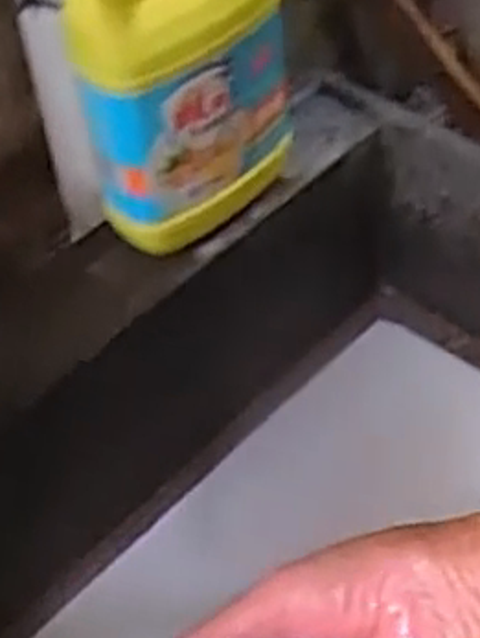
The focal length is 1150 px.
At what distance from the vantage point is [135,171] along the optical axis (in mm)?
699

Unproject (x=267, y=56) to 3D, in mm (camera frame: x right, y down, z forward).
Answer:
(18, -163, 727)

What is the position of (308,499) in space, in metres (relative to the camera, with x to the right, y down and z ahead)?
(0.048, 0.128, 0.809)

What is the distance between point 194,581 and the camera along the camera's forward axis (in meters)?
0.781

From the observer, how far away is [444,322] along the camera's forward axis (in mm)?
913

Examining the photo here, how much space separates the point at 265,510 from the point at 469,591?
431 millimetres

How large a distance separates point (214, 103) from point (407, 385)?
278 mm

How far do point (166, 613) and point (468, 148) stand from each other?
0.384 m

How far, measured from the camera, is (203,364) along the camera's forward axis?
101.6 centimetres

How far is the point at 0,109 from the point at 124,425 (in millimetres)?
317

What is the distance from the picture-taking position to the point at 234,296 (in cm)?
97.0

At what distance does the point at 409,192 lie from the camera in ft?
2.843

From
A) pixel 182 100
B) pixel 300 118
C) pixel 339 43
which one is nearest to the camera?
pixel 182 100

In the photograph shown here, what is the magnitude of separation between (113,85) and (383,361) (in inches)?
12.76

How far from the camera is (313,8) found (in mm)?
1071

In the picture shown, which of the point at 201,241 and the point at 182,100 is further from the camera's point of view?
the point at 201,241

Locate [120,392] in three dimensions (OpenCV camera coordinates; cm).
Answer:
(-10.5, 6.5, 102.9)

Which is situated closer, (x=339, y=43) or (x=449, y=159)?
(x=449, y=159)

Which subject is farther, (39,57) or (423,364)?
(423,364)

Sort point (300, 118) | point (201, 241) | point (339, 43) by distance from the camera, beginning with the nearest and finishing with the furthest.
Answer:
point (201, 241) < point (300, 118) < point (339, 43)

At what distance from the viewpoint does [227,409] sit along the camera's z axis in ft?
3.420

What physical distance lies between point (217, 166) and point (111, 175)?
2.85 inches

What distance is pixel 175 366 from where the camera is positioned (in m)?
1.019
